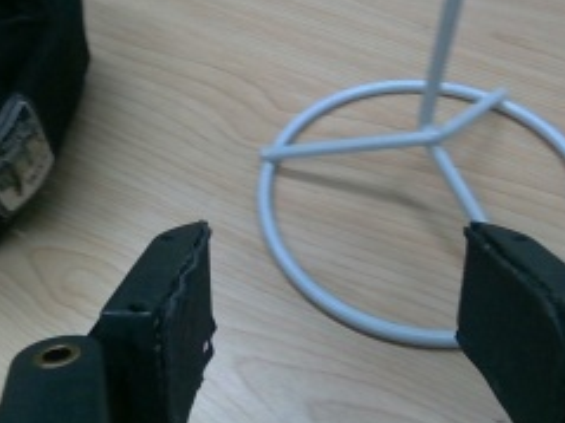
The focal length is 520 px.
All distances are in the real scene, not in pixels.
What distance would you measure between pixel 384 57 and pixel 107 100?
143 millimetres

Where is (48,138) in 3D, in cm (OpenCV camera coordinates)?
(-9.2, -2.9, 20.5)

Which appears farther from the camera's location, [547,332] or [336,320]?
[336,320]

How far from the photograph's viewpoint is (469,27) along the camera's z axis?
0.28m

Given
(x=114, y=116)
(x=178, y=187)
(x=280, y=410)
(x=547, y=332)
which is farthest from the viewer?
(x=114, y=116)

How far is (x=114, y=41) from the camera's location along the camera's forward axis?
0.29 meters

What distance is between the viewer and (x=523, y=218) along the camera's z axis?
0.20 m

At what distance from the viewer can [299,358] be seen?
0.558ft

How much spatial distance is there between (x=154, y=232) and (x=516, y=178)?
0.493ft

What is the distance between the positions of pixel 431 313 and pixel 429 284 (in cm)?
1.1

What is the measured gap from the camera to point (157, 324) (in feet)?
0.23

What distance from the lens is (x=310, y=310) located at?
0.18 m

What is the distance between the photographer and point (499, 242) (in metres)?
0.09

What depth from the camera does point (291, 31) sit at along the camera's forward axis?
0.29 metres

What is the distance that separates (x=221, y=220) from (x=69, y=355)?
0.14 metres

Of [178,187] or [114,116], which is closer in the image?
[178,187]

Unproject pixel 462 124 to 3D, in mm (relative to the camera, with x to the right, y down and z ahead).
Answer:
(76, -37, 217)

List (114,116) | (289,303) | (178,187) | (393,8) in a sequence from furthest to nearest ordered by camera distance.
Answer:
(393,8), (114,116), (178,187), (289,303)

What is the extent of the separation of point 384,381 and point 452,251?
0.06 metres

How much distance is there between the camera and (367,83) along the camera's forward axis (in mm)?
257

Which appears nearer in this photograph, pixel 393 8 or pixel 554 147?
pixel 554 147

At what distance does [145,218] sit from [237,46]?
0.400ft

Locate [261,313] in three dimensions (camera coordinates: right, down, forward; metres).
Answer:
(-0.008, 0.036, 0.181)
